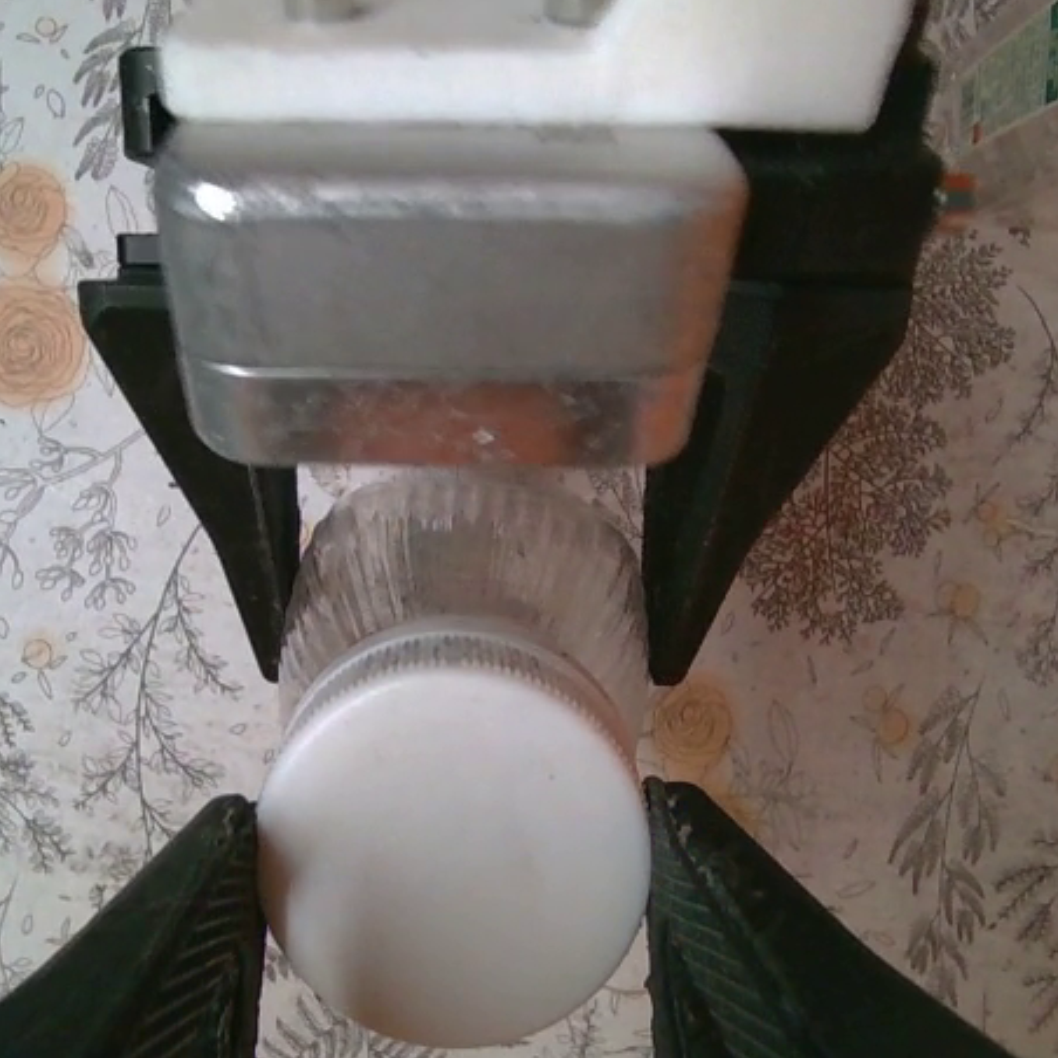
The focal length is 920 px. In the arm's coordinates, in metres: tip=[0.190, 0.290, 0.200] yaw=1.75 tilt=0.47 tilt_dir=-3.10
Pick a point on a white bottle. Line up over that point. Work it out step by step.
White bottle: at (455, 834)
Spot straight below the gripper: (448, 833)
Gap right in the picture ~ 0.001 m
Gap up in the picture ~ 0.003 m
Picture right, in the arm's axes = (cos(yaw), sin(yaw)) = (cos(1.75), sin(1.75)) = (-0.178, 0.984)
Picture up, in the arm's axes = (-sin(yaw), cos(yaw)) = (-0.984, -0.178)
Move = gap right * picture right + gap up * picture up = 0.001 * (-0.178, 0.984) + 0.003 * (-0.984, -0.178) = (-0.003, 0.000) m
Target = tip + move = (0.190, 0.290) + (-0.003, 0.000) = (0.187, 0.290) m
Distance to move = sqrt((-0.003)**2 + 0.000**2) = 0.003 m
Lined up to begin with (within 0.02 m)? 0.003 < 0.02, so yes
